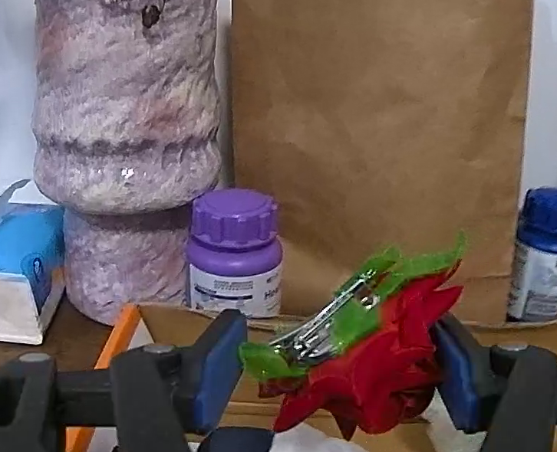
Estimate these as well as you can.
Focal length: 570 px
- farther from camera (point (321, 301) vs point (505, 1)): Point (321, 301).
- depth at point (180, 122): 344 mm.
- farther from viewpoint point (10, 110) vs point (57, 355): Point (10, 110).
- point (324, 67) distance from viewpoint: 357 mm.
